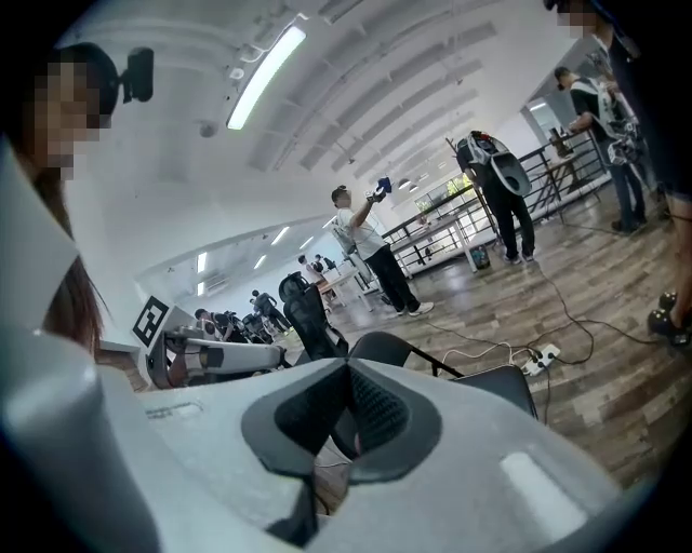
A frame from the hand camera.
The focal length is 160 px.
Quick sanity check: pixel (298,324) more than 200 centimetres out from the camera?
No
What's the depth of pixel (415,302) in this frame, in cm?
182.8 centimetres.
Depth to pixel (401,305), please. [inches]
Roughly 77.8 inches from the viewpoint.
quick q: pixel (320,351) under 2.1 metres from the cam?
Yes
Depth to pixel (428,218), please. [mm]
The depth is 2521 millimetres.
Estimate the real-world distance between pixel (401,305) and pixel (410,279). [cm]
It's about 121.4 centimetres.
